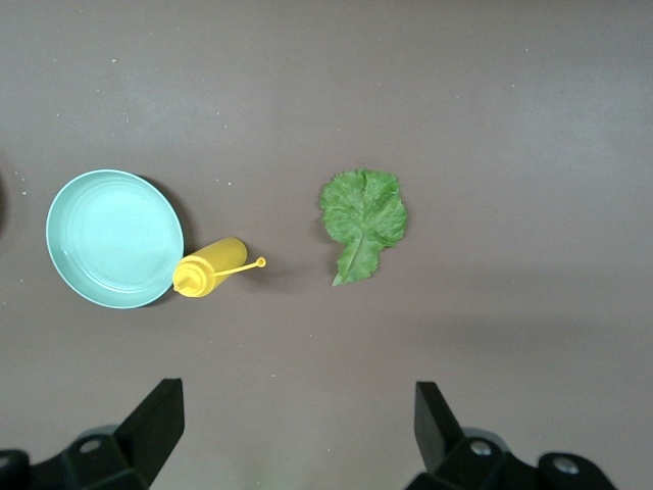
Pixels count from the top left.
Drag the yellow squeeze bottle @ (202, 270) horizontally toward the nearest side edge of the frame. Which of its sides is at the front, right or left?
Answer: left
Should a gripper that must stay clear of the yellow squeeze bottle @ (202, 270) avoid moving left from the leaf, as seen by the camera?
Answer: yes
